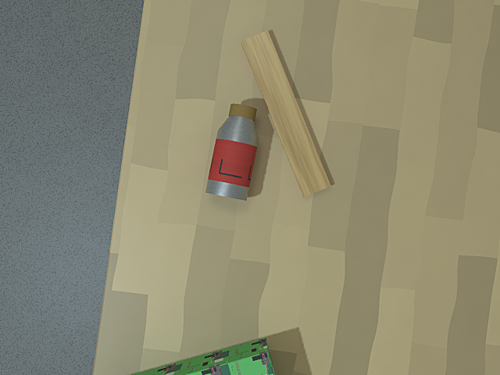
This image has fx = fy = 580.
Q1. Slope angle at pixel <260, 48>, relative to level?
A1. ~0°.

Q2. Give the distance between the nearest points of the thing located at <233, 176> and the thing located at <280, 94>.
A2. ~0.6 inches.

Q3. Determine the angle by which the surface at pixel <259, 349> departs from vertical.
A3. ~0°.

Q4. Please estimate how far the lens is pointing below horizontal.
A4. ~89°.

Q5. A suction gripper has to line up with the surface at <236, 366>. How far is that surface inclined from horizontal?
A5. ~0°.

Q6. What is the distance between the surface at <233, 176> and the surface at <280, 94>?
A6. ~4.5 inches.

